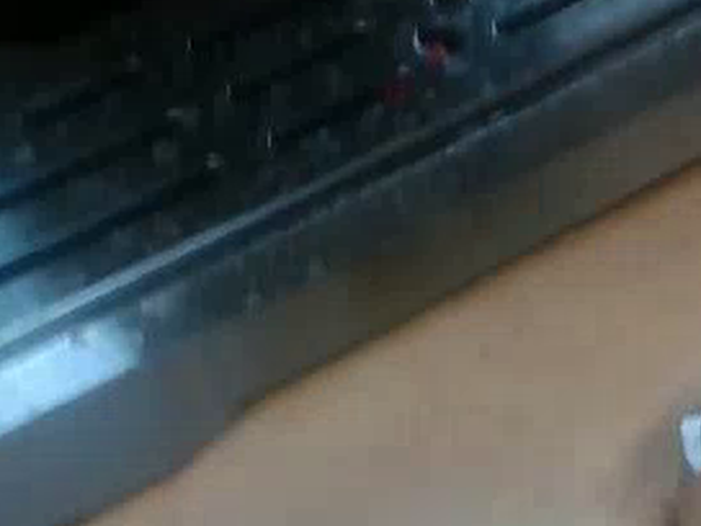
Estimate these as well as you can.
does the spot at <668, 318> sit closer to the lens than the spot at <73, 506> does no
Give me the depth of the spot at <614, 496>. Looks like 36 cm.
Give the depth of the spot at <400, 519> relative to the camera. Roughly 35 cm.
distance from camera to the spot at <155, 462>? 33 cm from the camera.
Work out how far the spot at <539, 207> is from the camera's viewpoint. That's 36 cm.
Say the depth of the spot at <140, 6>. It's about 35 cm away.
